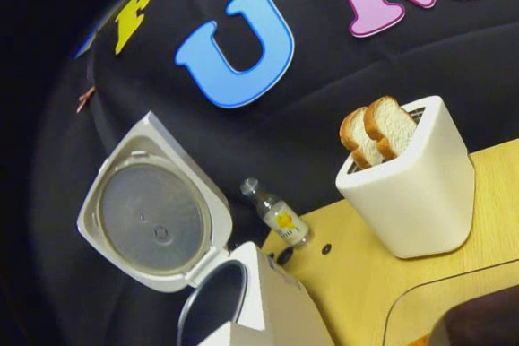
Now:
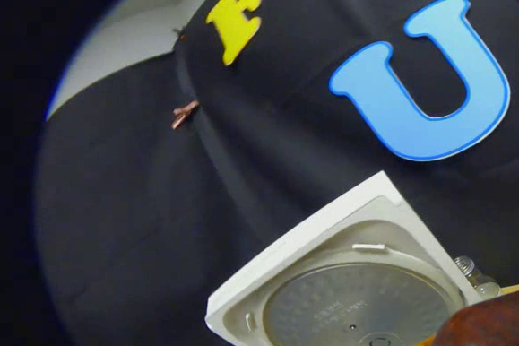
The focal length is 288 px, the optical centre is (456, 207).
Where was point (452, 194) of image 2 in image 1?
[261, 132]
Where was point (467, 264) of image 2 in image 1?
[252, 183]
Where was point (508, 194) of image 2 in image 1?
[297, 128]
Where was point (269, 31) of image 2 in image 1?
[147, 23]
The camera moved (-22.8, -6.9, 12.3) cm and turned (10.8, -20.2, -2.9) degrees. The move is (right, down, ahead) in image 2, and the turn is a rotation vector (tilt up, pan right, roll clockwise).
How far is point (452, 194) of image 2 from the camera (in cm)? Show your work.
In image 1: (261, 132)
Lens distortion: too large to triangulate
Depth by eye ≈ 56.1 cm
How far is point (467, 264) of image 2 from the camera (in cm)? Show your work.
In image 1: (252, 183)
Lens distortion: too large to triangulate
Depth by eye ≈ 44.3 cm
